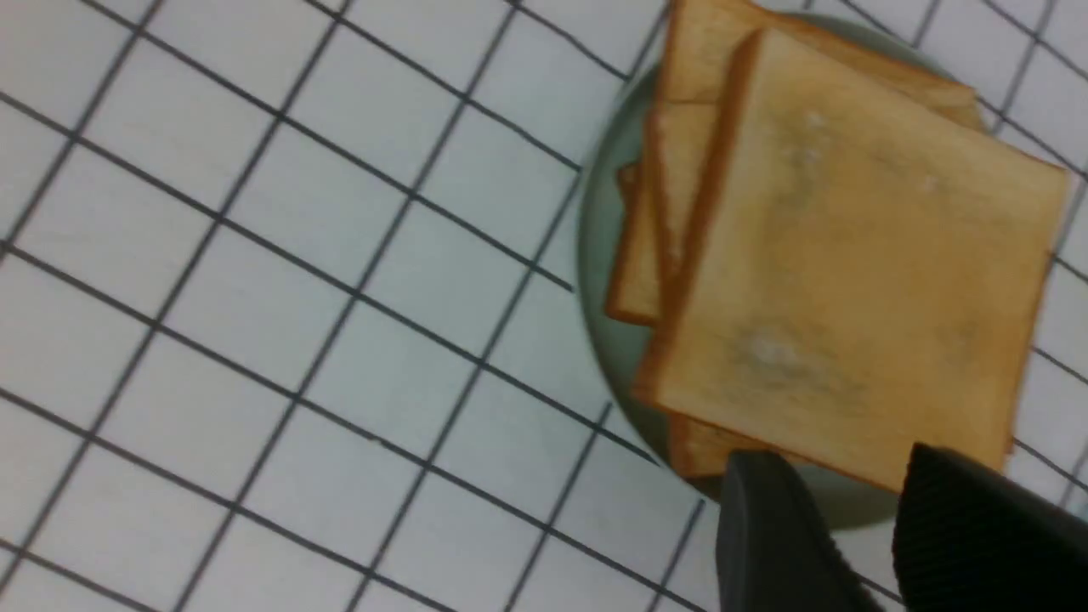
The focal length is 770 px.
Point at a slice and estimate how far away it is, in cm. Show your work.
Pixel: (844, 334)
Opposite edges: (808, 458), (915, 103)
Apparent size = √((915 − 808)² + (458 − 103)²) = 371 px
Actual size ≈ 11.4 cm
Depth = focal length × actual size ÷ apparent size = 770 × 11.4 ÷ 371 = 23.7 cm
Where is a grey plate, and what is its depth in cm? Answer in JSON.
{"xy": [855, 504], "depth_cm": 29.0}
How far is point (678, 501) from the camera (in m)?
0.286
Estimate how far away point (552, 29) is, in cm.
28.2
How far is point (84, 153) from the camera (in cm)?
24.2
